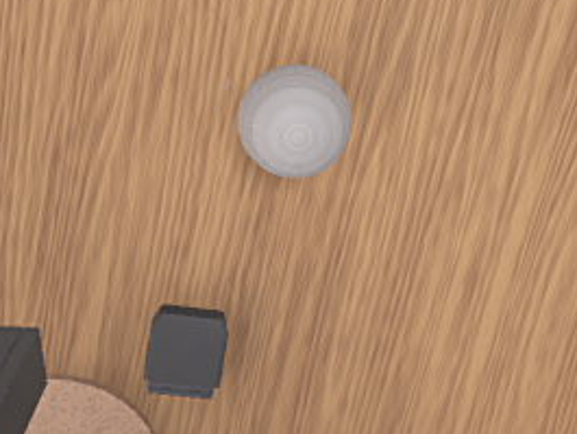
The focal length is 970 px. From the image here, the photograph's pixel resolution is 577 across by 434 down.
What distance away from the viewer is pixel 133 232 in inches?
14.65

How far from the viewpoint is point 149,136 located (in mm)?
359

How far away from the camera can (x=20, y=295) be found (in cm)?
37.9

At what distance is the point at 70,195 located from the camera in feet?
1.20

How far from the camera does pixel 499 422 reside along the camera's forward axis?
414 mm

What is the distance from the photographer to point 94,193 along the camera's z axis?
14.39 inches

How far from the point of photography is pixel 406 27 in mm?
349

